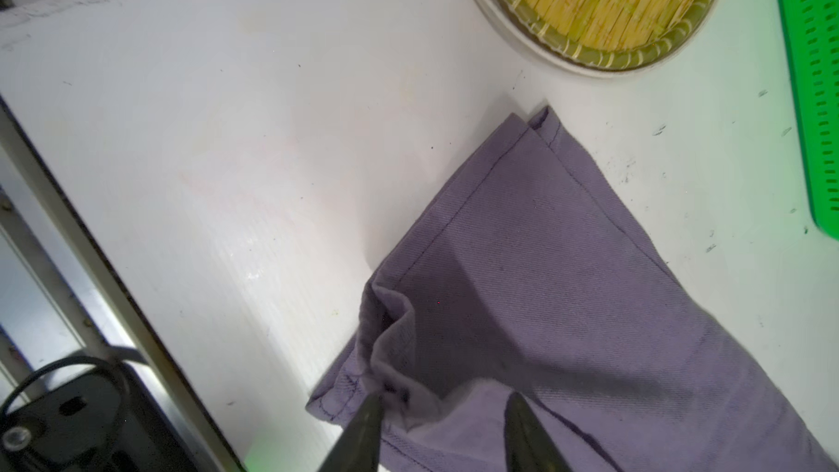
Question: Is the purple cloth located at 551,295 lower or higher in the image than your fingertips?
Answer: Higher

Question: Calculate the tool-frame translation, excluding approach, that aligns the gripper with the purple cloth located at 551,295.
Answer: Right by 7 cm, then down by 4 cm

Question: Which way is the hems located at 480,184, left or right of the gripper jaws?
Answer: Right

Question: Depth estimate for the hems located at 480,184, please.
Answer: 19 cm

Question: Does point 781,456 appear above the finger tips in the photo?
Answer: No

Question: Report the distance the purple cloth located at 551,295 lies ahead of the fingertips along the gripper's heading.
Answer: 11 cm

